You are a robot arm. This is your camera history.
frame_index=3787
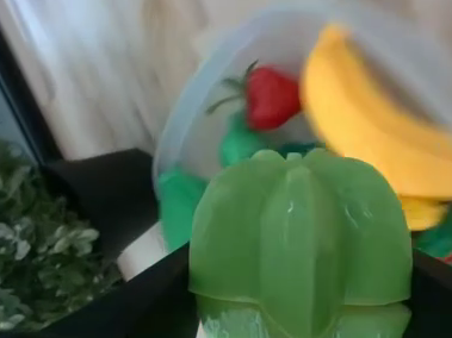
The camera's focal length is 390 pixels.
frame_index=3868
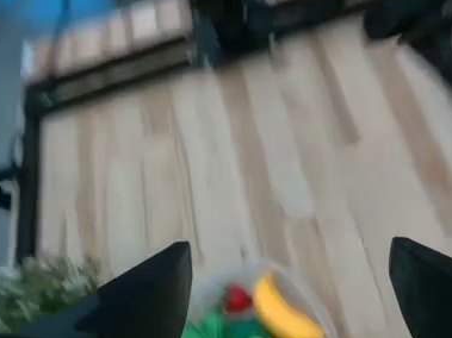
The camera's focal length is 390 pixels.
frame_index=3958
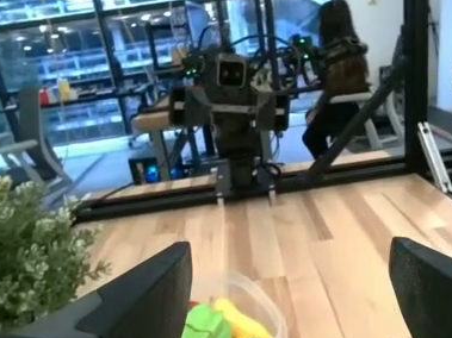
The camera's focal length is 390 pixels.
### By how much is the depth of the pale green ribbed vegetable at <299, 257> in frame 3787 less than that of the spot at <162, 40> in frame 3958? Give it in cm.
397.3

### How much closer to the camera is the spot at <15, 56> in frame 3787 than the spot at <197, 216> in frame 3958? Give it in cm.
34.8

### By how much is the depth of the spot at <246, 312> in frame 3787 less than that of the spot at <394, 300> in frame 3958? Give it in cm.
35.5

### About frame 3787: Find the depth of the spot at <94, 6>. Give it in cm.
30.5

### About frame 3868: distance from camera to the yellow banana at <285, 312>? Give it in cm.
40.9

